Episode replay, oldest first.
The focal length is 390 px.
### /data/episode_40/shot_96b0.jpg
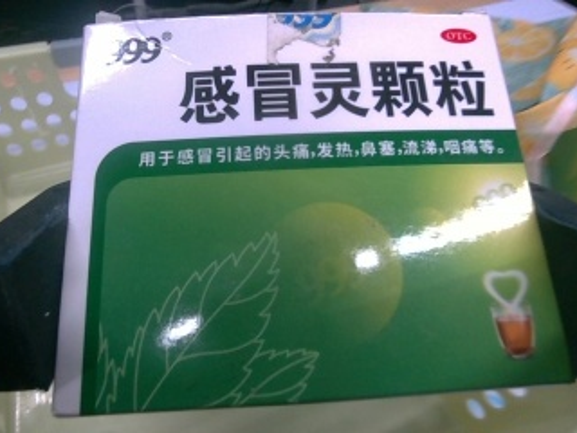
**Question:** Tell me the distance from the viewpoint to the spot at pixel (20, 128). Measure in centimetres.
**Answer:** Approx. 24.6 cm

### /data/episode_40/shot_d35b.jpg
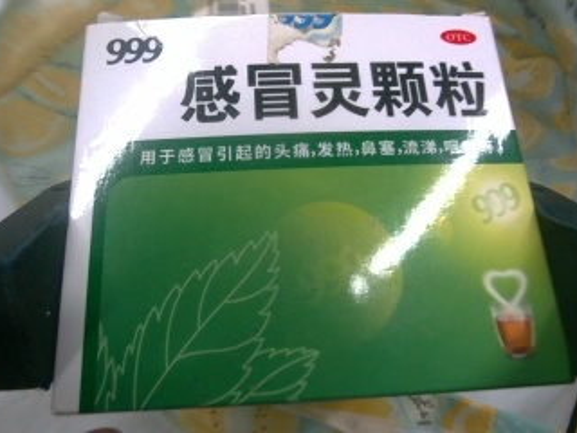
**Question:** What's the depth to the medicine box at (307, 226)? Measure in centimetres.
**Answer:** Approx. 7.6 cm

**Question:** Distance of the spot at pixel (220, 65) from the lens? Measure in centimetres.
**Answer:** Approx. 8.5 cm

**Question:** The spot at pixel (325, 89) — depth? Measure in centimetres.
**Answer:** Approx. 8.4 cm

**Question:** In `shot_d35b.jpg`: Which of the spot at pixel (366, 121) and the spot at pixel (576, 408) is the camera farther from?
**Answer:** The spot at pixel (576, 408)

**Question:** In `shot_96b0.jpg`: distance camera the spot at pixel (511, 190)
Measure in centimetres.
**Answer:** Approx. 6.9 cm

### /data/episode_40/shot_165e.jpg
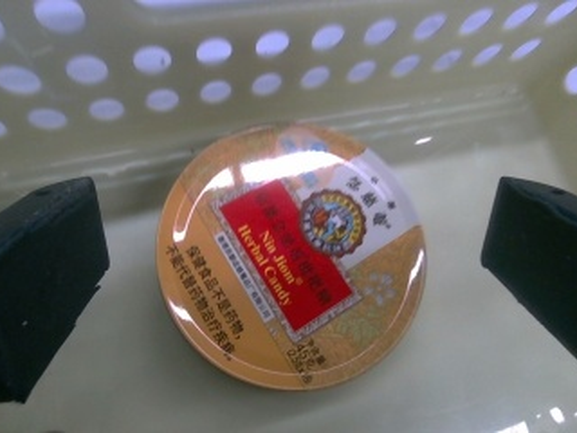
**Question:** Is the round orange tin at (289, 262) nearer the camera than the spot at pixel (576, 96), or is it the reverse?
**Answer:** The round orange tin at (289, 262)

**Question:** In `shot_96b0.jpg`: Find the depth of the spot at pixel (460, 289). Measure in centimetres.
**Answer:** Approx. 7.3 cm

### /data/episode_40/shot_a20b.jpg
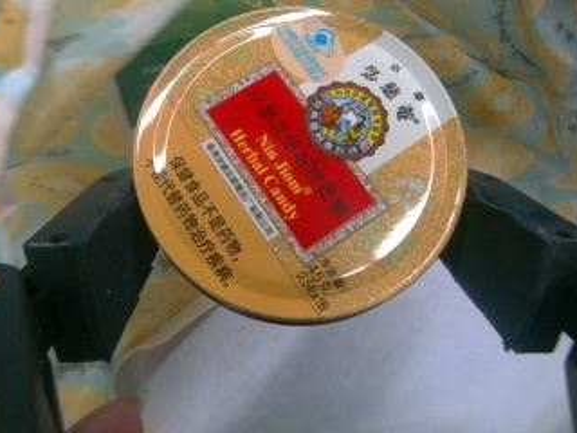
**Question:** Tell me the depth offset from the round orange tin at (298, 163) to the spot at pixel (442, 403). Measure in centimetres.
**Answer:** Approx. 7.9 cm

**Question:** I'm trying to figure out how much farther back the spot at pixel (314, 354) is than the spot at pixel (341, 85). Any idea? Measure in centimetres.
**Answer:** Approx. 7.9 cm

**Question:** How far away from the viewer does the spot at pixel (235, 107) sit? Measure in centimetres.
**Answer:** Approx. 8.3 cm

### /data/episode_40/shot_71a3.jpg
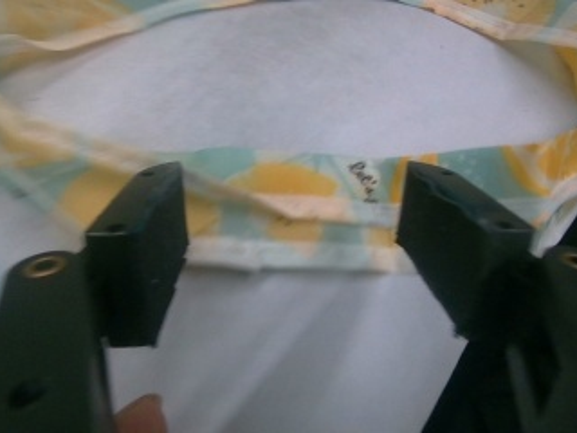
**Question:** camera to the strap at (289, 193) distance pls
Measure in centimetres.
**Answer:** Approx. 10.3 cm

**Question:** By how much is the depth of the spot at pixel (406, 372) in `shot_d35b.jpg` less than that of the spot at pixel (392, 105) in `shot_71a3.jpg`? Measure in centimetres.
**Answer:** 8.0 cm

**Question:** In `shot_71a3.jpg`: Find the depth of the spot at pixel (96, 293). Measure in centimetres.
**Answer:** Approx. 6.3 cm

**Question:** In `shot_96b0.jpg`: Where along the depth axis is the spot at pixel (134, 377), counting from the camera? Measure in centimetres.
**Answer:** Approx. 6.6 cm

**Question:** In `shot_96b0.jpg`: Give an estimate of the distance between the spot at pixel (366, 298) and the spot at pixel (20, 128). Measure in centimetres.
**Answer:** Approx. 26.7 cm

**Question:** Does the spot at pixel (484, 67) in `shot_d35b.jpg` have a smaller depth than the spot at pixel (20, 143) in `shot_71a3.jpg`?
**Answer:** Yes

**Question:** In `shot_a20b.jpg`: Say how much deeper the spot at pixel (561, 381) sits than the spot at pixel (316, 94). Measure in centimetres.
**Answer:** Approx. 8.6 cm

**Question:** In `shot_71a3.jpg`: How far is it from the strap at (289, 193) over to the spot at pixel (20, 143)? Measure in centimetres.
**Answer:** Approx. 7.9 cm

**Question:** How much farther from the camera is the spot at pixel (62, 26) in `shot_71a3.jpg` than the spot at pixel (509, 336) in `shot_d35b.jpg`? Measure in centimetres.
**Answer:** 5.8 cm

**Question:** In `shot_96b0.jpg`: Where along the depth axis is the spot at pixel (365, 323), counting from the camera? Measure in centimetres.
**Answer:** Approx. 7.1 cm

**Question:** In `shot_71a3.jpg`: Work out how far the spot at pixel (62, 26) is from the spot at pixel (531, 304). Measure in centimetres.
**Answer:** Approx. 15.6 cm

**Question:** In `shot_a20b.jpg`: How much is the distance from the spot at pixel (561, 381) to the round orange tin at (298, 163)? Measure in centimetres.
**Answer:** Approx. 16.8 cm

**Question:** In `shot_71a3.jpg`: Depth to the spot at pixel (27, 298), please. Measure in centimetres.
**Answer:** Approx. 5.6 cm

